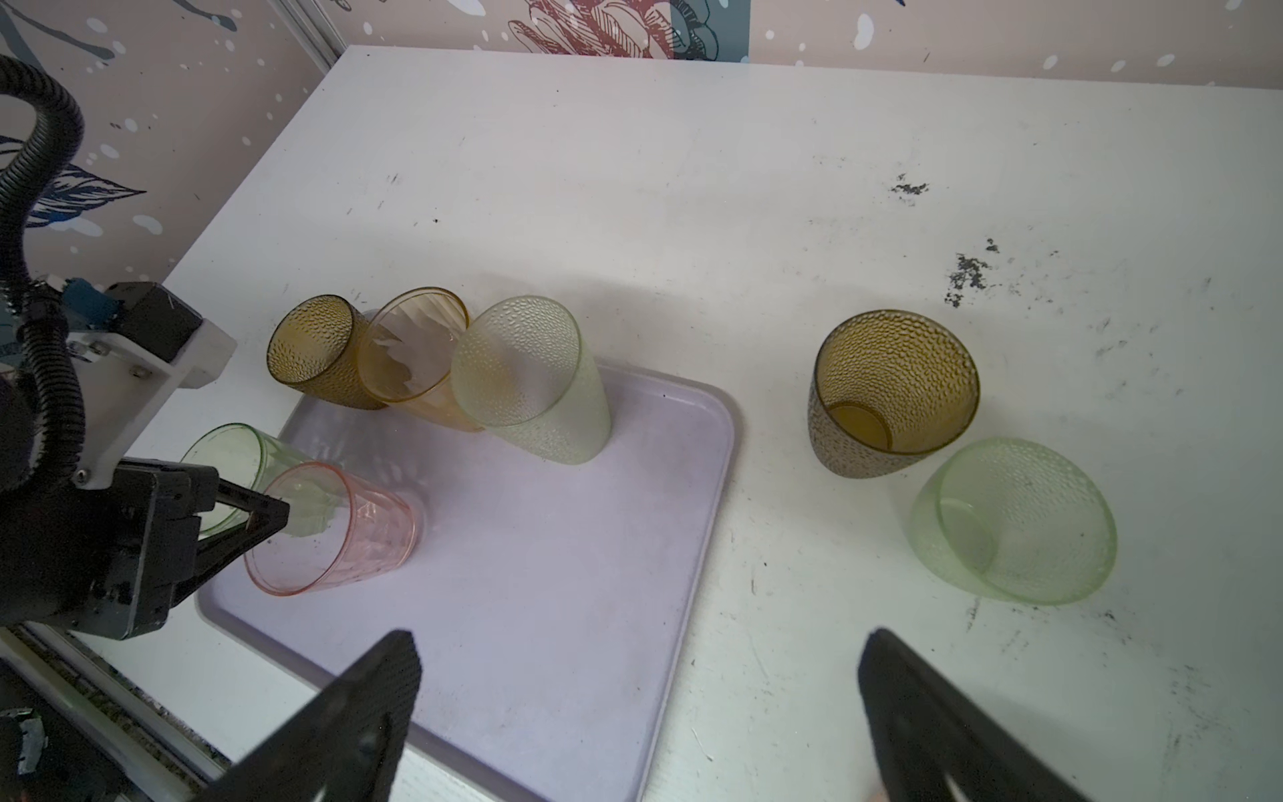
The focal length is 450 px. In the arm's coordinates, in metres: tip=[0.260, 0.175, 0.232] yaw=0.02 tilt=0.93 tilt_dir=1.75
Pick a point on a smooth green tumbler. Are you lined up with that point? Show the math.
Smooth green tumbler: pixel (1013, 532)
Where the gripper would land if it went straight down: (707, 633)
Offset right in the image ≈ 0.184 m
Offset up in the image ≈ 0.048 m
Image right, in the arm's axes = (cos(yaw), sin(yaw)) = (cos(0.02), sin(0.02)) = (1.000, 0.020)
Image up, in the arm's axes = (-sin(yaw), cos(yaw)) = (-0.020, 1.000)
Move = offset right * image right + offset up * image up = 0.184 * (1.000, 0.020) + 0.048 * (-0.020, 1.000) = (0.183, 0.052) m
Target = tip + move = (0.260, 0.175) + (0.183, 0.052) = (0.443, 0.227) m
Distance to move = sqrt(0.183^2 + 0.052^2) = 0.190 m
Lined up (within 0.02 m)? 0.190 >= 0.02, so no
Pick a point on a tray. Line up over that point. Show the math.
Tray: pixel (541, 591)
Where the gripper would land if it went straight down: (707, 633)
Offset right in the image ≈ -0.114 m
Offset up in the image ≈ 0.024 m
Image right, in the arm's axes = (cos(yaw), sin(yaw)) = (cos(0.02), sin(0.02)) = (1.000, 0.020)
Image up, in the arm's axes = (-sin(yaw), cos(yaw)) = (-0.020, 1.000)
Move = offset right * image right + offset up * image up = -0.114 * (1.000, 0.020) + 0.024 * (-0.020, 1.000) = (-0.114, 0.022) m
Target = tip + move = (0.260, 0.175) + (-0.114, 0.022) = (0.146, 0.197) m
Distance to move = sqrt((-0.114)^2 + 0.022^2) = 0.116 m
Lined up before moving (within 0.02 m)? 0.116 >= 0.02, so no
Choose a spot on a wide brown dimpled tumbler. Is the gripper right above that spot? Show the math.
Wide brown dimpled tumbler: pixel (893, 405)
Where the gripper would land if it went straight down: (707, 633)
Offset right in the image ≈ 0.133 m
Offset up in the image ≈ 0.125 m
Image right, in the arm's axes = (cos(yaw), sin(yaw)) = (cos(0.02), sin(0.02)) = (1.000, 0.020)
Image up, in the arm's axes = (-sin(yaw), cos(yaw)) = (-0.020, 1.000)
Move = offset right * image right + offset up * image up = 0.133 * (1.000, 0.020) + 0.125 * (-0.020, 1.000) = (0.131, 0.128) m
Target = tip + move = (0.260, 0.175) + (0.131, 0.128) = (0.391, 0.303) m
Distance to move = sqrt(0.131^2 + 0.128^2) = 0.183 m
Lined up (within 0.02 m)? 0.183 >= 0.02, so no
